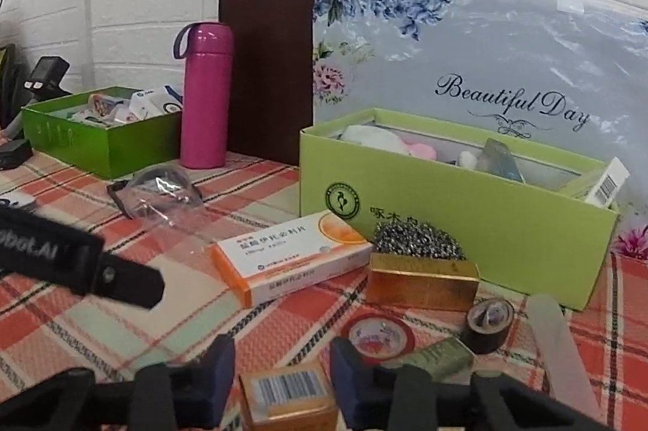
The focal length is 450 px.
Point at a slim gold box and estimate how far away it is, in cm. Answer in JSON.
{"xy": [399, 280], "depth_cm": 30.4}
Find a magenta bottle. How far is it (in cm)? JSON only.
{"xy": [207, 51], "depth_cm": 53.2}
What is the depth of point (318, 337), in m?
0.29
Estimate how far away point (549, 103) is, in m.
0.38
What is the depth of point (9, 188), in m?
0.52
